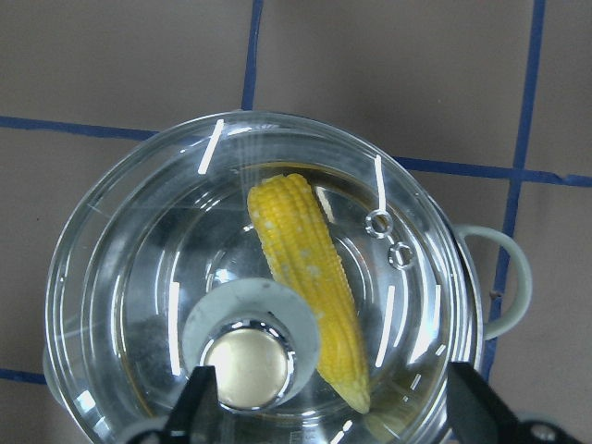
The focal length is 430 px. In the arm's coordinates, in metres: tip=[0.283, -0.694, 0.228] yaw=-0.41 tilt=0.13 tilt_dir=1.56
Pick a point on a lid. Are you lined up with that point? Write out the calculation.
Lid: pixel (161, 235)
Spot straight below the gripper: (326, 309)
Gap right in the image ≈ -0.109 m
Gap up in the image ≈ 0.052 m
Image right, in the arm's axes = (cos(yaw), sin(yaw)) = (cos(-0.41), sin(-0.41)) = (0.917, -0.399)
Image up, in the arm's axes = (-sin(yaw), cos(yaw)) = (0.399, 0.917)
Move = gap right * image right + gap up * image up = -0.109 * (0.917, -0.399) + 0.052 * (0.399, 0.917) = (-0.079, 0.091) m
Goal = tip + move = (0.283, -0.694) + (-0.079, 0.091) = (0.204, -0.603) m
Distance to move = sqrt((-0.079)^2 + 0.091^2) = 0.121 m
Lined up (within 0.02 m)? 0.121 >= 0.02, so no
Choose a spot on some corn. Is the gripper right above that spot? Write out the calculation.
Corn: pixel (287, 216)
Spot straight below the gripper: (326, 309)
Gap right in the image ≈ -0.025 m
Gap up in the image ≈ 0.063 m
Image right, in the arm's axes = (cos(yaw), sin(yaw)) = (cos(-0.41), sin(-0.41)) = (0.917, -0.399)
Image up, in the arm's axes = (-sin(yaw), cos(yaw)) = (0.399, 0.917)
Move = gap right * image right + gap up * image up = -0.025 * (0.917, -0.399) + 0.063 * (0.399, 0.917) = (0.002, 0.068) m
Goal = tip + move = (0.283, -0.694) + (0.002, 0.068) = (0.285, -0.626) m
Distance to move = sqrt(0.002^2 + 0.068^2) = 0.068 m
Lined up (within 0.02 m)? 0.068 >= 0.02, so no
